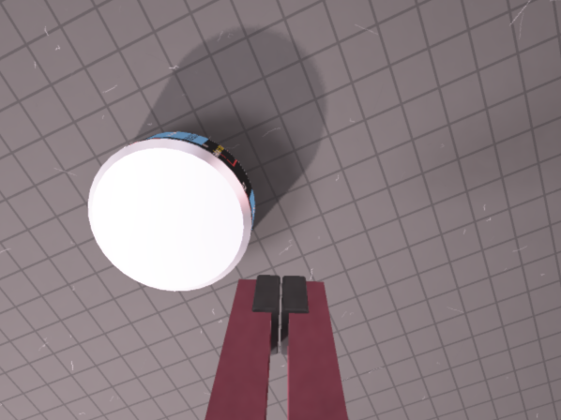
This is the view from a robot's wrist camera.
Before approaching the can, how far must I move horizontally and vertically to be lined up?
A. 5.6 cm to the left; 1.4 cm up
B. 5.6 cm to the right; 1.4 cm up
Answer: A
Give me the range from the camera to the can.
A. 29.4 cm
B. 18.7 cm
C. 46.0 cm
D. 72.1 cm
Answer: B
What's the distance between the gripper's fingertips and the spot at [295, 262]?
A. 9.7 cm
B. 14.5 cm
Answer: A
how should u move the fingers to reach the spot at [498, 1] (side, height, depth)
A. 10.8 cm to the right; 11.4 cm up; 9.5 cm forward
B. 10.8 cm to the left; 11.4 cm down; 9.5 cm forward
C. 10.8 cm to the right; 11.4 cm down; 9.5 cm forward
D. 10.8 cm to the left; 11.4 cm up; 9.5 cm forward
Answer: A
